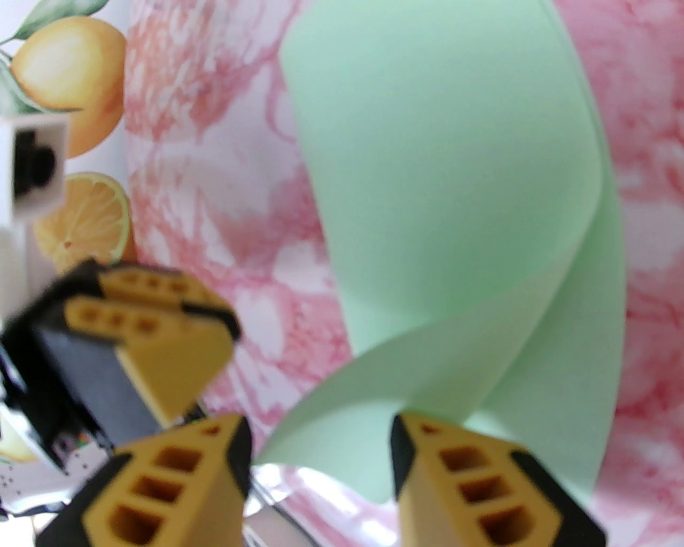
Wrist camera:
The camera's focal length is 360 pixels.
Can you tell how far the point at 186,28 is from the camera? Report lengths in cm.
~20.8 cm.
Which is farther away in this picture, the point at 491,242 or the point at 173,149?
The point at 173,149.
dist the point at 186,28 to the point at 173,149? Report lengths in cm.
~10.4 cm.
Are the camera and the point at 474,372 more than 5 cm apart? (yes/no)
Yes.
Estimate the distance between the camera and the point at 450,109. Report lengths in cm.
~8.3 cm.
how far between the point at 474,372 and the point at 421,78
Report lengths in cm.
~8.0 cm.
